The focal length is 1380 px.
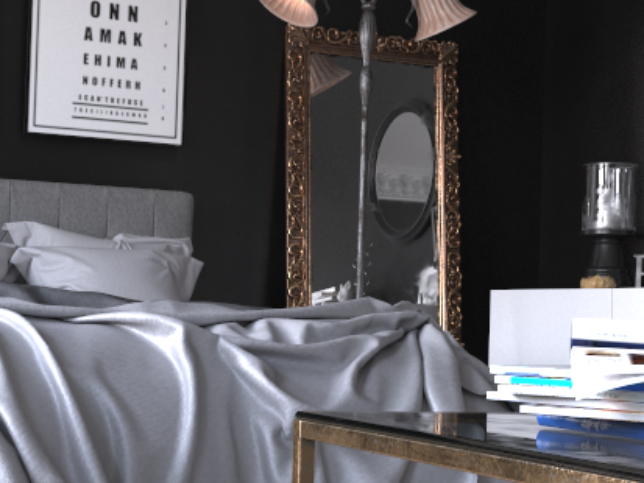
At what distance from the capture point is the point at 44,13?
20.9 ft

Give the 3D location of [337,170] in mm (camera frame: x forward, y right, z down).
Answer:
(6983, 75, -355)

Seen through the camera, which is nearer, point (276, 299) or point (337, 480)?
point (337, 480)

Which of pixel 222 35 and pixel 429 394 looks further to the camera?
pixel 222 35

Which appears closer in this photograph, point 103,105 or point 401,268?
point 103,105

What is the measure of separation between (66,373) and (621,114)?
13.8 ft

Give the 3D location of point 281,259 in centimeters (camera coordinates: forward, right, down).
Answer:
(692, -20, 9)

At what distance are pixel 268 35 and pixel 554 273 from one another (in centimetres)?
200

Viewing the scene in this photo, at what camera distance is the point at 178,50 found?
262 inches

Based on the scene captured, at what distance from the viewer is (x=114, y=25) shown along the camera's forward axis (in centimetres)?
652

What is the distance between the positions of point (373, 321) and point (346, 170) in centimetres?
282

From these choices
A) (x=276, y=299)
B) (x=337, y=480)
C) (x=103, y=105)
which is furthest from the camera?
(x=276, y=299)

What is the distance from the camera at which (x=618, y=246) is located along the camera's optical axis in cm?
676

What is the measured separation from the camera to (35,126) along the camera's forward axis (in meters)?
6.33

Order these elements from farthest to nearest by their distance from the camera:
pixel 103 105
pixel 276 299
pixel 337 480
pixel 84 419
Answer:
pixel 276 299
pixel 103 105
pixel 337 480
pixel 84 419

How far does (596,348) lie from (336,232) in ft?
17.4

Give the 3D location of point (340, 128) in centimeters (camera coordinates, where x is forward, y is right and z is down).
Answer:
(702, 9, -57)

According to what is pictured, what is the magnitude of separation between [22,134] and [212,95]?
982mm

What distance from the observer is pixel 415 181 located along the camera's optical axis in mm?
7181

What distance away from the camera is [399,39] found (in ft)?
23.7

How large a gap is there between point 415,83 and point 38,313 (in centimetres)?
372

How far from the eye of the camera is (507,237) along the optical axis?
753 centimetres

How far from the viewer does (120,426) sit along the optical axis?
3.57 meters
